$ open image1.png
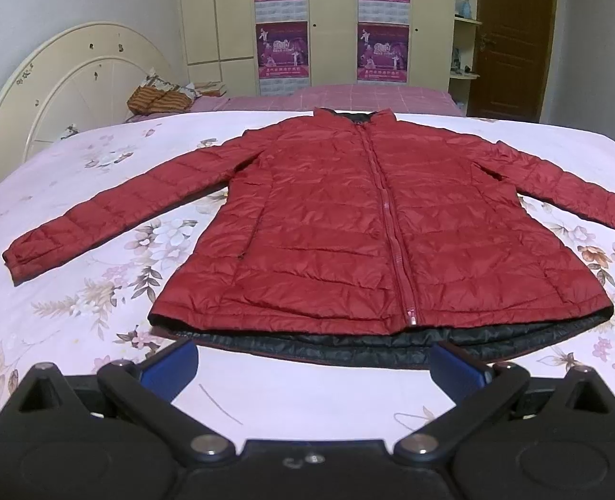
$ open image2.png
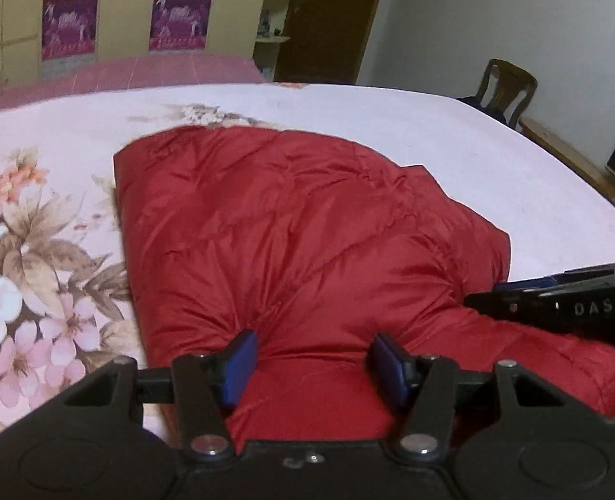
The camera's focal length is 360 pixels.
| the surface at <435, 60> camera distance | 2257 millimeters |
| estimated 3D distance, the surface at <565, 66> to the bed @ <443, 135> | 1699 millimeters |
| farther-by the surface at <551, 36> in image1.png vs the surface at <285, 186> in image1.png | 1790 millimeters |
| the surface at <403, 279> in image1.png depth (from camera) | 262 millimeters |
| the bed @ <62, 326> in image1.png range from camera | 286 millimeters |
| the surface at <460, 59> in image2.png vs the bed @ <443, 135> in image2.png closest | the bed @ <443, 135> in image2.png |
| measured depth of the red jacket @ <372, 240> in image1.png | 310 millimeters |
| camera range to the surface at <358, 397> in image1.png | 226 millimeters |
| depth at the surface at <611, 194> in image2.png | 1074 millimeters |
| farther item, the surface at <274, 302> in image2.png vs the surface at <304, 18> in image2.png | the surface at <304, 18> in image2.png |
